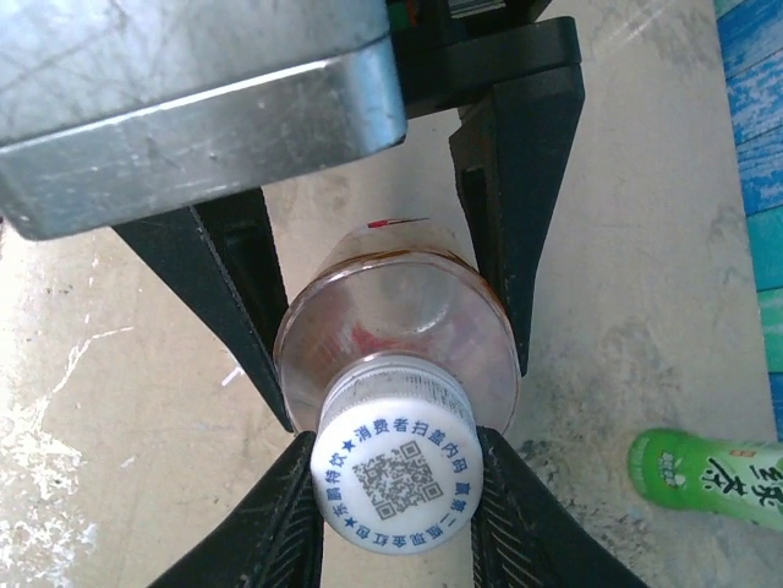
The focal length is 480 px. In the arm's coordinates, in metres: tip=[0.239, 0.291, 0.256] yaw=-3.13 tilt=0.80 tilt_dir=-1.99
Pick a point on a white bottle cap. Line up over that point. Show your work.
White bottle cap: pixel (395, 478)
Going straight down, the gripper lands at: (399, 454)
Offset right in the image ≈ -0.008 m
Offset up in the image ≈ -0.002 m
Image right, in the arm's axes = (cos(yaw), sin(yaw)) = (cos(-3.13), sin(-3.13)) = (-1.000, -0.012)
Image up, in the arm's axes = (-sin(yaw), cos(yaw)) = (0.012, -1.000)
Move = offset right · image right + offset up · image up = -0.008 · (-1.000, -0.012) + (-0.002) · (0.012, -1.000) = (0.008, 0.002) m
Goal = tip + move = (0.239, 0.291) + (0.008, 0.002) = (0.247, 0.293) m
Distance to move = √(0.008² + 0.002²) = 0.008 m
Already lined up (within 0.02 m)? 0.008 < 0.02, so yes
